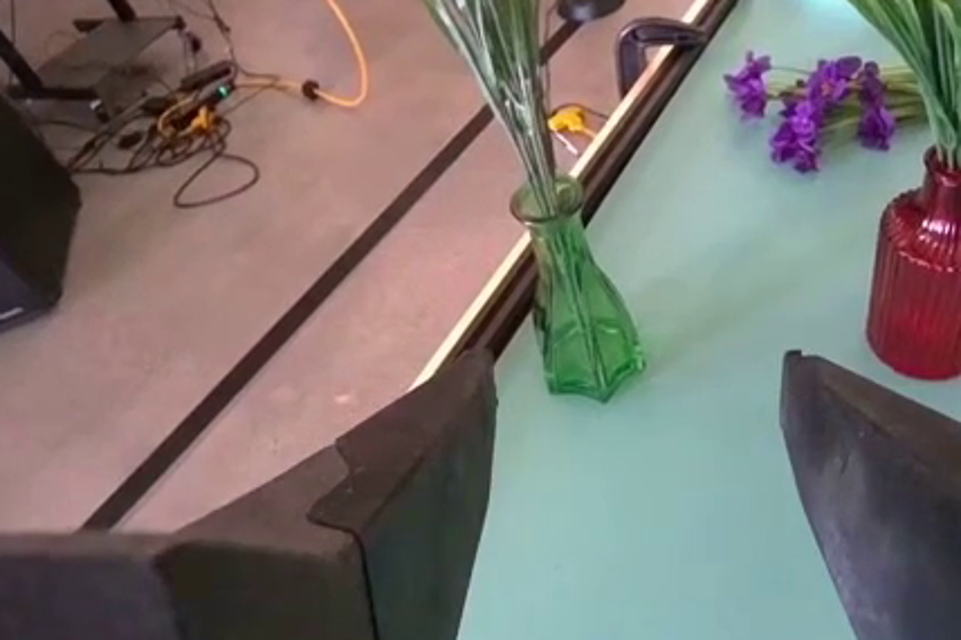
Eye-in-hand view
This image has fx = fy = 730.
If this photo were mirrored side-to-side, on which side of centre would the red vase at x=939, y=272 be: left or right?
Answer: left
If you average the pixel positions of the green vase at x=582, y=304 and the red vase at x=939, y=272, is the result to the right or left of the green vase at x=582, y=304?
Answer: right
